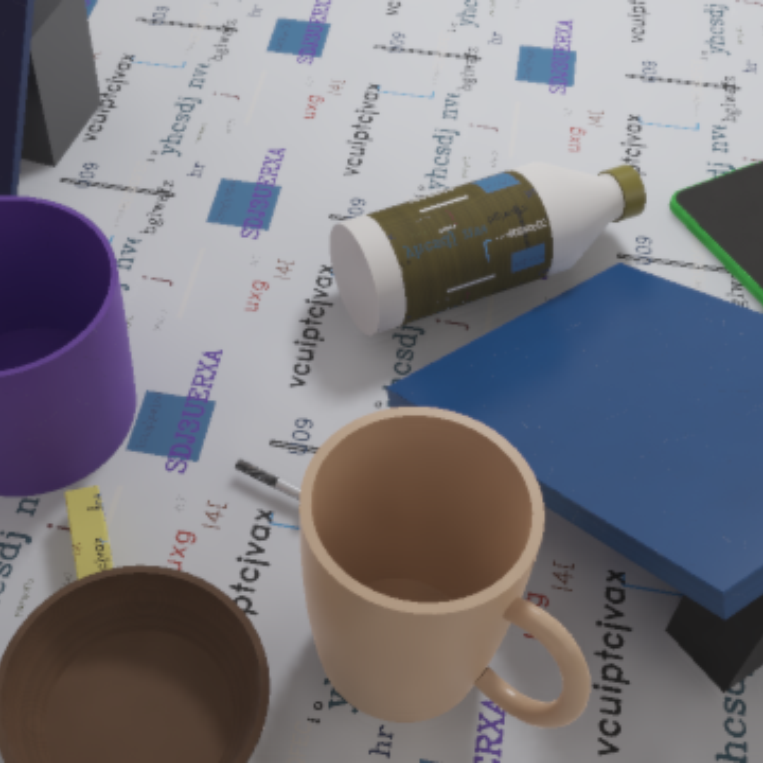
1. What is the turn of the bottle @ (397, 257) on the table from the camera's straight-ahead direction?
60 degrees
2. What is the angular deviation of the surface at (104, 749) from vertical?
90 degrees
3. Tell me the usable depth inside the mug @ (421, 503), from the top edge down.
11.5 cm
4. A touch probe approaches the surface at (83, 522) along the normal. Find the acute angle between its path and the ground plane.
90 degrees
